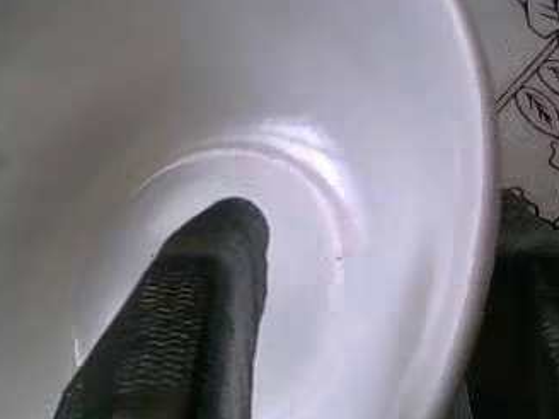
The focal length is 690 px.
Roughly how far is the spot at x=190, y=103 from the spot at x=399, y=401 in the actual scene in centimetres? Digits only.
9.6
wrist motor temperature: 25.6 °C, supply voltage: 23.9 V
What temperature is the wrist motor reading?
25.6 °C
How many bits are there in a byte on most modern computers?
Eight bits
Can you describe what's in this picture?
A close-up looks down into a shiny, pale round dish, with a dark gripper finger reaching in from the bottom and a black leafy line pattern on the surface at the right.
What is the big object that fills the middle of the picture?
It's a white bowl or a similar round dish.
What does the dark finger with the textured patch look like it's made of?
It looks like black rubber or plastic.
